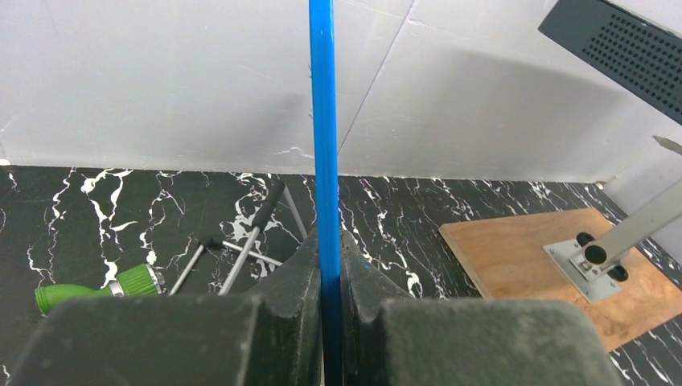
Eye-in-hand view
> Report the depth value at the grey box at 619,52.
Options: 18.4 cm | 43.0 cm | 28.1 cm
28.1 cm
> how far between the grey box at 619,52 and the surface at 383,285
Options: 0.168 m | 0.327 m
0.327 m
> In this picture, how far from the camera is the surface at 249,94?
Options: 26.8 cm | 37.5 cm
37.5 cm
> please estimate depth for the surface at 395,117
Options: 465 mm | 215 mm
465 mm
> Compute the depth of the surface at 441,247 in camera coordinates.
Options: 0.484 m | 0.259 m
0.484 m
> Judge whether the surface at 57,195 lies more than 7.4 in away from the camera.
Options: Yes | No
Yes
